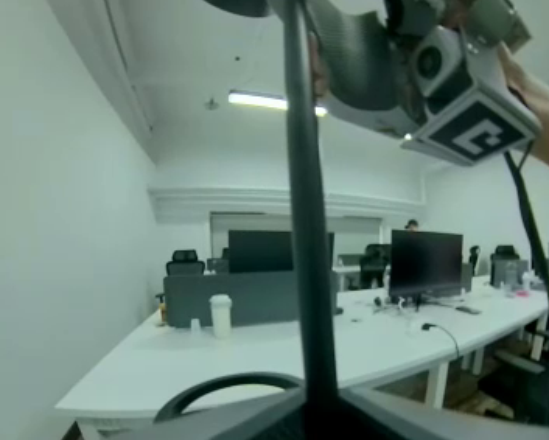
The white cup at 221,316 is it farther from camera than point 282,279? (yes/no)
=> No
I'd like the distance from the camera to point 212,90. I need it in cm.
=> 362.3 cm
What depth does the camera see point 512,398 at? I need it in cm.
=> 51.0 cm
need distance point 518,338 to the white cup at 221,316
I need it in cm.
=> 348.8 cm
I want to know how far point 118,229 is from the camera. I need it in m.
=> 2.552 m
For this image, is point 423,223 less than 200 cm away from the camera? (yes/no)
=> No
